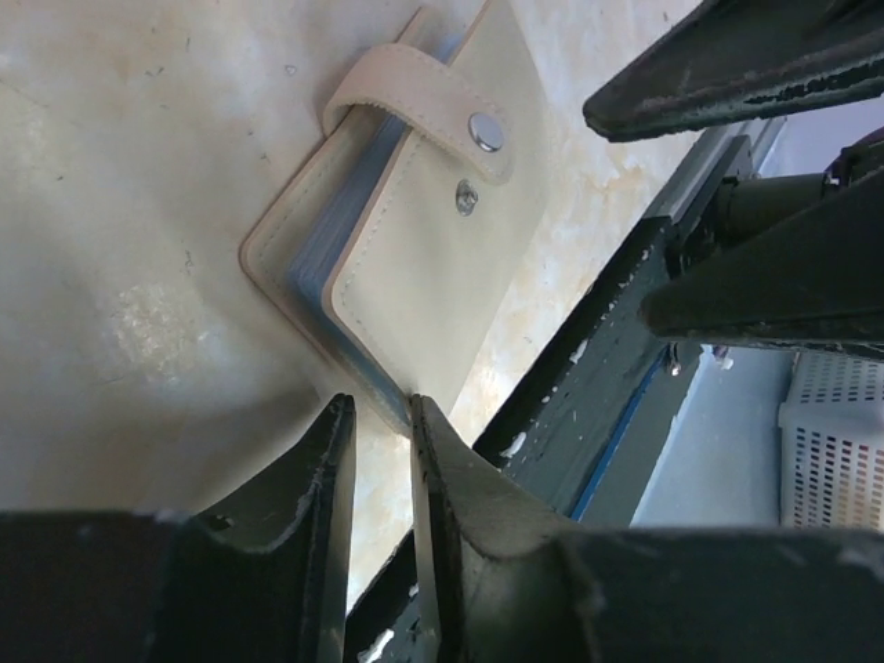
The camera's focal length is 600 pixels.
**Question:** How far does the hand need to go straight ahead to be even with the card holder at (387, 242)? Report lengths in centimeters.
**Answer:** 2.0 centimeters

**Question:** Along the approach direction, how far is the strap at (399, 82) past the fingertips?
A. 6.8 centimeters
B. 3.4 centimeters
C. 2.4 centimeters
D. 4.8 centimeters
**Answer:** D. 4.8 centimeters

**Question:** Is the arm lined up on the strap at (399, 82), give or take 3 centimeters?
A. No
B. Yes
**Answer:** A. No

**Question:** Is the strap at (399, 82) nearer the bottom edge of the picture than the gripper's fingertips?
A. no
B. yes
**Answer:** A. no

